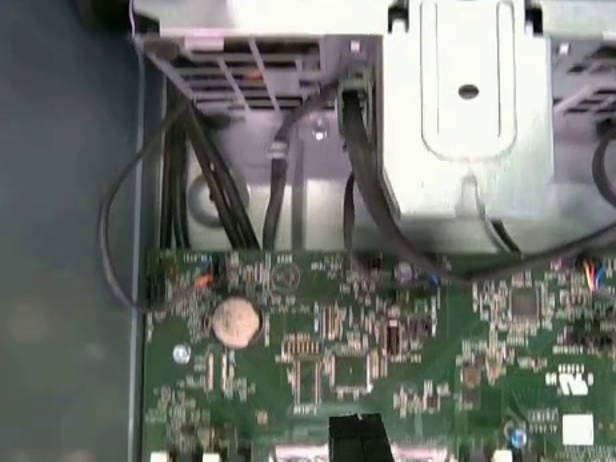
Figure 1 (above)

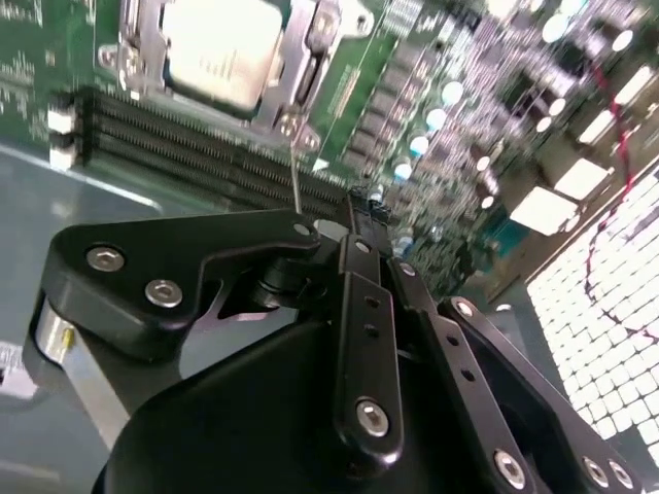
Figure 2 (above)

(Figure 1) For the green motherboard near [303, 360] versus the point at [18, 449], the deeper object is the green motherboard near [303, 360].
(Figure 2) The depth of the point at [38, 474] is 12.2 cm.
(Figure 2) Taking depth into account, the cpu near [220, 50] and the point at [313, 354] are 13.5 cm apart.
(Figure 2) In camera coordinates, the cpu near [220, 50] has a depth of 16.2 cm.
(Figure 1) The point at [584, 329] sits 22.1 cm from the camera.
